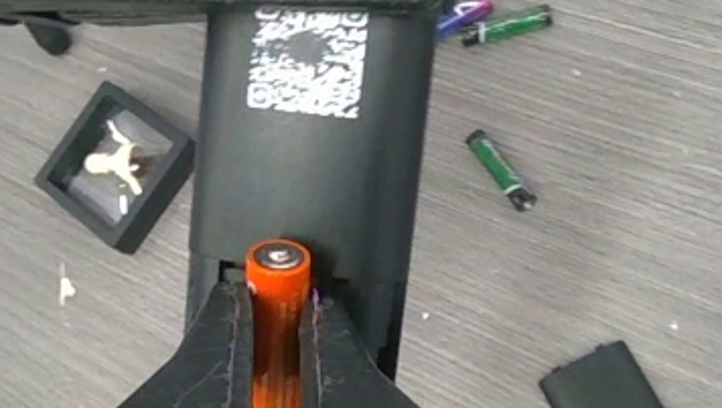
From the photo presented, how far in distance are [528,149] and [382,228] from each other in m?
0.272

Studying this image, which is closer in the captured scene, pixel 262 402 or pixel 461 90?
pixel 262 402

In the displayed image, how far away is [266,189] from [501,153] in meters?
0.277

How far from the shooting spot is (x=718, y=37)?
1.303 feet

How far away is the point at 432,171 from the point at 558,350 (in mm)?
101

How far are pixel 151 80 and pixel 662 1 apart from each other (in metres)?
0.266

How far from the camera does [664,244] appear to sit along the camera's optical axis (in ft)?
1.245

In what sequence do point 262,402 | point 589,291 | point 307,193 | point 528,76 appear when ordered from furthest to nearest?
point 528,76 > point 589,291 > point 307,193 > point 262,402

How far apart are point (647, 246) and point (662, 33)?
0.099 m

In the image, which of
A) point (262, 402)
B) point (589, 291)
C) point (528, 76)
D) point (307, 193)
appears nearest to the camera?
point (262, 402)

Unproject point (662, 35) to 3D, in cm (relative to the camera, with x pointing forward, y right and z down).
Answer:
(40.5, 13.5, -7.6)

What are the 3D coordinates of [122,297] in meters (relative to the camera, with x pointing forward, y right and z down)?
(0.451, -0.125, 0.049)

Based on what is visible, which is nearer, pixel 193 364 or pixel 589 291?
pixel 193 364

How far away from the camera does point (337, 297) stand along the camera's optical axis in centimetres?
14.8

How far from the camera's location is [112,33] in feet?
1.648

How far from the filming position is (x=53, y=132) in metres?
0.495

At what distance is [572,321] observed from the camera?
382 mm

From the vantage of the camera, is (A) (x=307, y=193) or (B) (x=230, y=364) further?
(A) (x=307, y=193)

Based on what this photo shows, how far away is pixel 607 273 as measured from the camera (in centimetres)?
38.2

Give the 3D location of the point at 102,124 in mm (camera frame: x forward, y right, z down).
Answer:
(472, -142, -43)

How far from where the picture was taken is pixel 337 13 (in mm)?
142

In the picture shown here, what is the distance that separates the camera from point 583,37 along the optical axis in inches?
16.37

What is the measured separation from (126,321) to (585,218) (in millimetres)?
232
